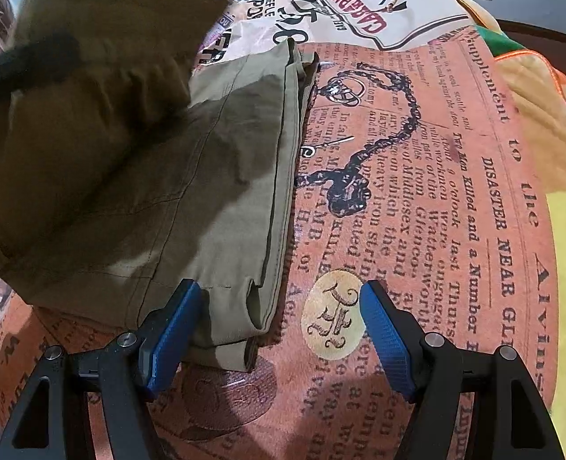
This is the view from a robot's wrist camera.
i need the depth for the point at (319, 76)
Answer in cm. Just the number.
24.3

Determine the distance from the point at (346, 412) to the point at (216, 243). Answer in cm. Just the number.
9.6

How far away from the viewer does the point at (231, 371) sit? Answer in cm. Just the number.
10.0

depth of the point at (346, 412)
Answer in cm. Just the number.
8.8

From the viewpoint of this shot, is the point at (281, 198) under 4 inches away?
no

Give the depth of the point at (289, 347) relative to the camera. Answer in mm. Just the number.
108

